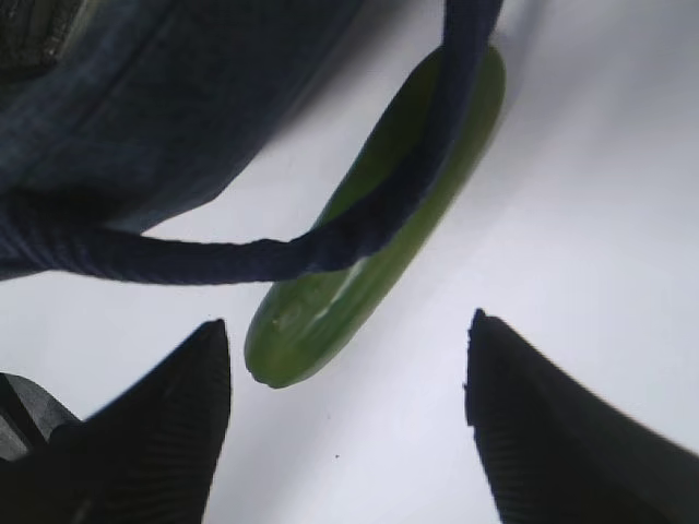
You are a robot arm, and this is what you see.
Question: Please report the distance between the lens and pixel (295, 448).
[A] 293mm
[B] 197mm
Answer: [A]

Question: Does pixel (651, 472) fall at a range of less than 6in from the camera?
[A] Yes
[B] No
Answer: [A]

